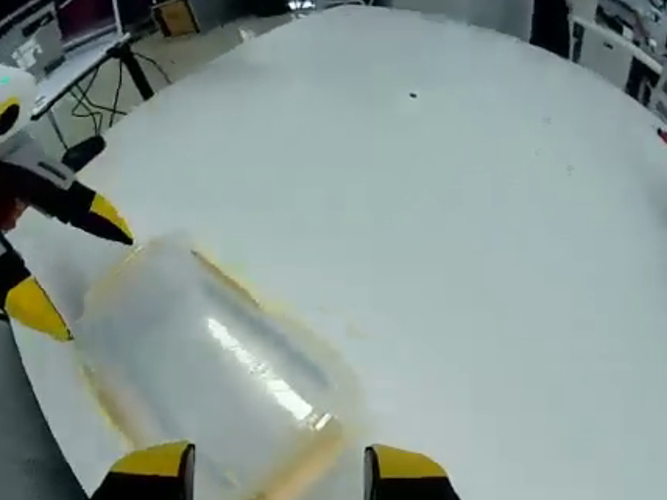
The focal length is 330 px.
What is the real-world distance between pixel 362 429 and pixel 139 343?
0.645ft

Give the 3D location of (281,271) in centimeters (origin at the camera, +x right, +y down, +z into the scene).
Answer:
(-4.3, 1.8, 26.6)

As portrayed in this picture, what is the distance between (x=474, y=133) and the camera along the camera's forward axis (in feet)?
1.171

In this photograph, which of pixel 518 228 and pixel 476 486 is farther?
pixel 518 228

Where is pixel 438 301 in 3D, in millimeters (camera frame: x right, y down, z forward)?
(80, 37, 238)

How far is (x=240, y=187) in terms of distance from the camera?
335 mm

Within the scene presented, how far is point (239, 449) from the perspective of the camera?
18.5 centimetres

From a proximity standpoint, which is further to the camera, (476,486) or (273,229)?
(273,229)

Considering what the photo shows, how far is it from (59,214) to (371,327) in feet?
0.822

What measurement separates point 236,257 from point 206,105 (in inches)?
13.16

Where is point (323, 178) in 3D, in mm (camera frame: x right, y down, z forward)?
(-9, -73, 328)

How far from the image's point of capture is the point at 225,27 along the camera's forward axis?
11.212ft

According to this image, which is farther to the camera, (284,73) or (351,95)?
(284,73)

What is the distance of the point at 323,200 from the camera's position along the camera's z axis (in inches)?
12.20

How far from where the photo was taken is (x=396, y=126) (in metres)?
0.371

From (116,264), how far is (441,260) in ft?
1.049

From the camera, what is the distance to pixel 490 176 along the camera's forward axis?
311 millimetres

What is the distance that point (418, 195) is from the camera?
30.2 cm

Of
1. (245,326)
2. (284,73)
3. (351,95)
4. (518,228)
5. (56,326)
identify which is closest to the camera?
(56,326)

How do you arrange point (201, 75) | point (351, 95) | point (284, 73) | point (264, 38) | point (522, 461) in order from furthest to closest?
1. point (264, 38)
2. point (201, 75)
3. point (284, 73)
4. point (351, 95)
5. point (522, 461)

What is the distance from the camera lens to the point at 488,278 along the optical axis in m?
0.245

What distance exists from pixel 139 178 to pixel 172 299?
22.0 centimetres
